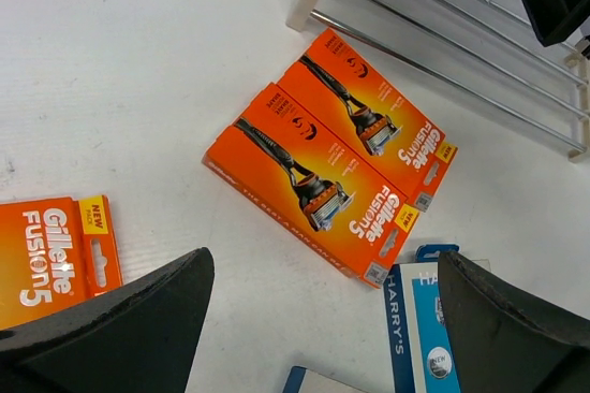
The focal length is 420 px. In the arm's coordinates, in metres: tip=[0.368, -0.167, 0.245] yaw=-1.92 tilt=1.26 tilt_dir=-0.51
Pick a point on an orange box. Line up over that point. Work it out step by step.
Orange box: at (277, 155)
Going straight down, the gripper lands at: (214, 310)
Offset right in the image: about 0.037 m
Offset up in the image: about 0.136 m
Image right, in the arm's axes = (cos(yaw), sin(yaw)) = (cos(-1.92), sin(-1.92)) = (-0.342, -0.940)
Image up, in the arm's axes = (-sin(yaw), cos(yaw)) = (0.940, -0.342)
Move = offset right * image right + offset up * image up = 0.037 * (-0.342, -0.940) + 0.136 * (0.940, -0.342) = (0.115, -0.081) m
New position = tip + move = (0.368, -0.167) + (0.115, -0.081) = (0.483, -0.248) m
Length of the move = sqrt(0.115^2 + (-0.081)^2) = 0.141 m
Lined up to begin with (within 0.02 m)? 0.141 >= 0.02, so no
